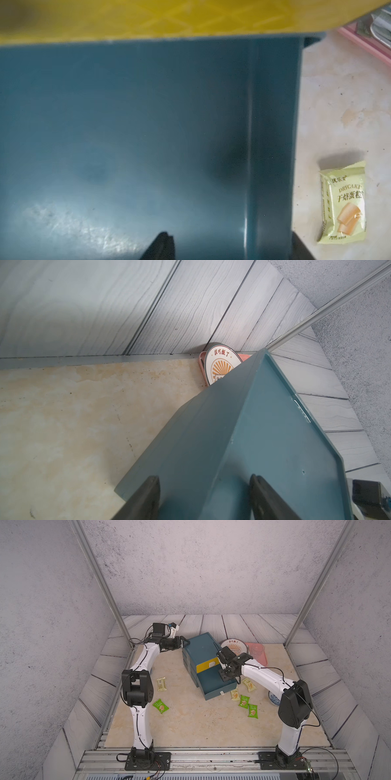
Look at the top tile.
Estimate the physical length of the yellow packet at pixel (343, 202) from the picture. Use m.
0.077 m.
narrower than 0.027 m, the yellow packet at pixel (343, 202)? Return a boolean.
False
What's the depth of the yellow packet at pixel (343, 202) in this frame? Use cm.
22.7 cm.
